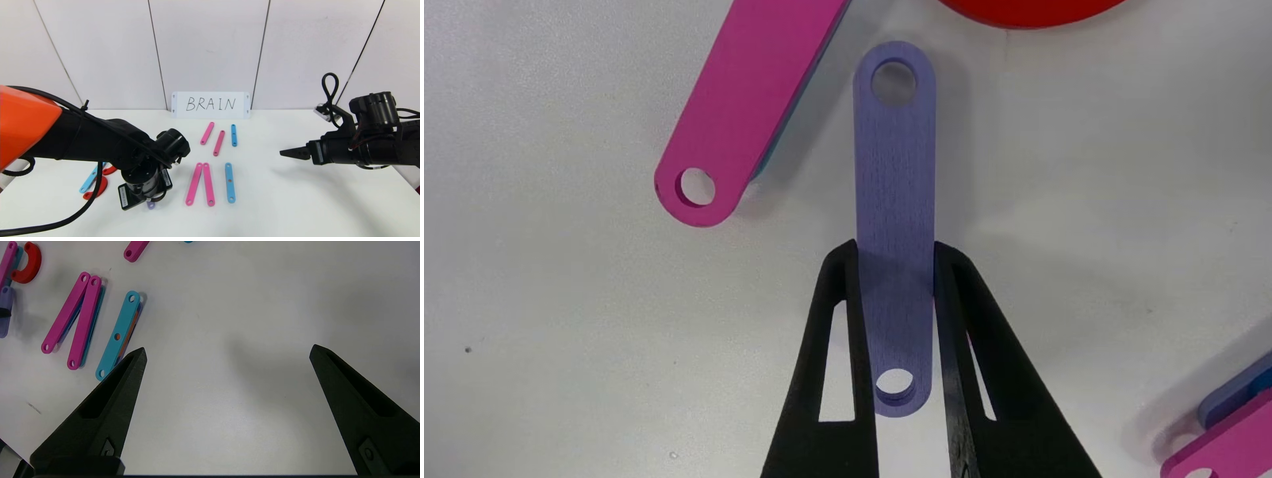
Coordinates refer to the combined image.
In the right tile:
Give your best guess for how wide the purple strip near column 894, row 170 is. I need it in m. 0.017 m.
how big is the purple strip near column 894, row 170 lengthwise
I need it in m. 0.088 m.
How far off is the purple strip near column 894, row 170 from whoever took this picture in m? 0.111 m.
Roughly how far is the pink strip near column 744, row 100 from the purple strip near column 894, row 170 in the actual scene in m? 0.037 m.
